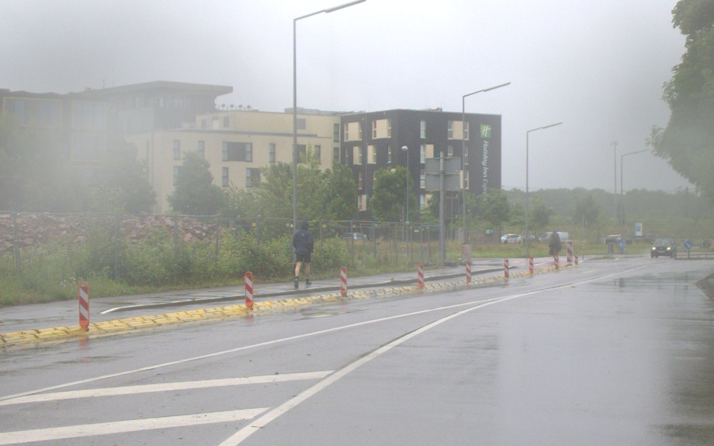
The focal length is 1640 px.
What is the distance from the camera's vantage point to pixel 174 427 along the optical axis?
12.4 meters

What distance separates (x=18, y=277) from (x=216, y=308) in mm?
6565

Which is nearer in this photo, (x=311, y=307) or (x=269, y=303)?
(x=269, y=303)

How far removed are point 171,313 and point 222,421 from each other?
53.0 ft

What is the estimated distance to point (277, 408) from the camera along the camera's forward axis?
45.3 feet

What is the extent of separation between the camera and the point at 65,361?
24676 millimetres

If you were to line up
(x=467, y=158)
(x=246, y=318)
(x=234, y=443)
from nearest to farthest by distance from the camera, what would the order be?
(x=234, y=443)
(x=246, y=318)
(x=467, y=158)

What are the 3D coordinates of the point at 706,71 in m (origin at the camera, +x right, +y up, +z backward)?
(10.31, 4.44, -48.33)

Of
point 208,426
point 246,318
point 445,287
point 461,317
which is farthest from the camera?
point 445,287

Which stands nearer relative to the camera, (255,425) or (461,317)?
(255,425)

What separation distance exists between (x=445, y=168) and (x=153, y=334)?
1951 inches

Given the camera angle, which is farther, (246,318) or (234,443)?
(246,318)

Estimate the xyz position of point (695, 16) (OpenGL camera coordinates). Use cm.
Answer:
(1228, 748, -5953)

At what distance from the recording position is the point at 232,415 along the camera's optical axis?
522 inches

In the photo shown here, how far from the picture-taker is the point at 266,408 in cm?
1376

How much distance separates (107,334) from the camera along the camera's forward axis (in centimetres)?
2487

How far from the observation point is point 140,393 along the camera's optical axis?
14817mm

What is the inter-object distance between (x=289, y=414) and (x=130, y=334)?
453 inches

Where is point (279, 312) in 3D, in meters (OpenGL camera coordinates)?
(-1.54, -1.78, -32.86)

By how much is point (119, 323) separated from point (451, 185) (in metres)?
49.8

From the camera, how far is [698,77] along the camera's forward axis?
4898 cm

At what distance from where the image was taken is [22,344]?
21.9 metres

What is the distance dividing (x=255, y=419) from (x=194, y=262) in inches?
1234
